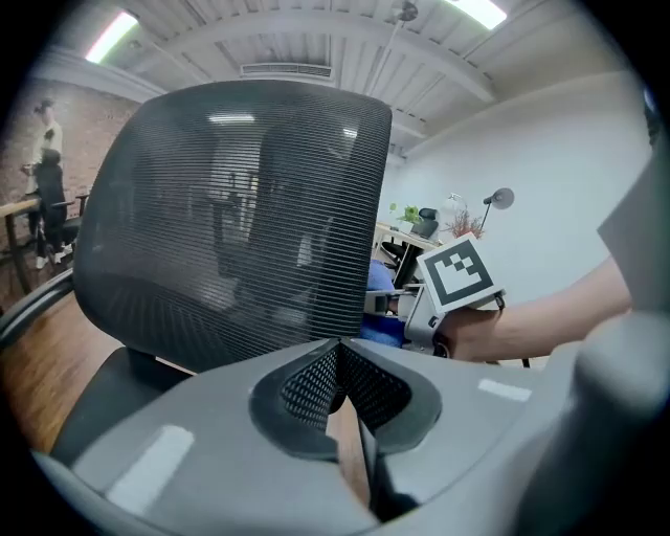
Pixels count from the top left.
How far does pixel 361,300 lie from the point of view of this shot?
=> 146 mm
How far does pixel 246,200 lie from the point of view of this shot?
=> 138 mm
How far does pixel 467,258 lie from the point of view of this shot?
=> 124 mm
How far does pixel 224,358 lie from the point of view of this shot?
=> 139 mm
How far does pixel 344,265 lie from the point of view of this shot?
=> 145 mm
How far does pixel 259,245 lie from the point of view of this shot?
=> 140 mm
